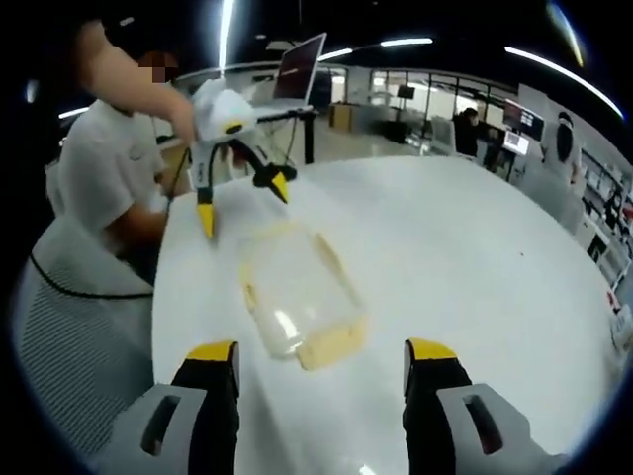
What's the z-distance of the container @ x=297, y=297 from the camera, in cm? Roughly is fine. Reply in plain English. The camera is 22cm from the container @ x=297, y=297.
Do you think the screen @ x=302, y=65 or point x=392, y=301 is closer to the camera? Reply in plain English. Point x=392, y=301 is closest.
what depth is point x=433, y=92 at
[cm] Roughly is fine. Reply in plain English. About 352cm from the camera.
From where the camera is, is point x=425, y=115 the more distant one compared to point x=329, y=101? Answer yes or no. no
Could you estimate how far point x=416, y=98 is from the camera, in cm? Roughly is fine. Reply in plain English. 378cm.
